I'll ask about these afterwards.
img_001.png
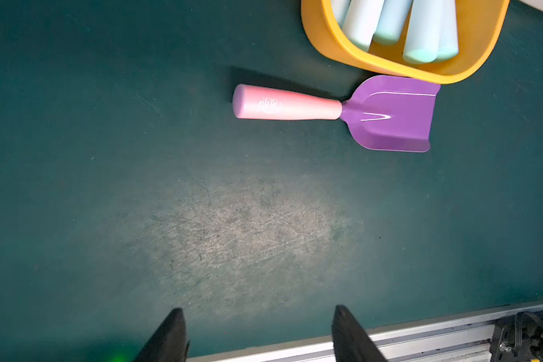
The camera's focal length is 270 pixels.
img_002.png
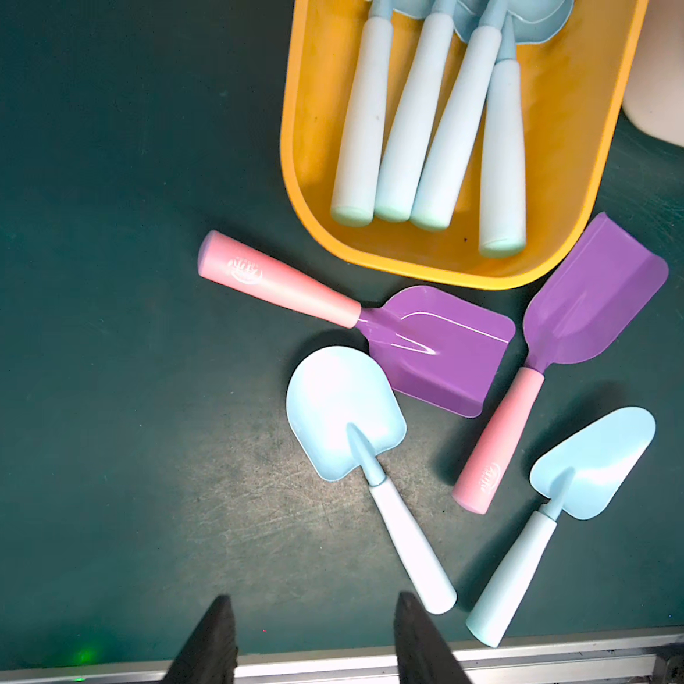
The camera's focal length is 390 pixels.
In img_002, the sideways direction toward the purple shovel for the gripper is right.
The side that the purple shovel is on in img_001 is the right.
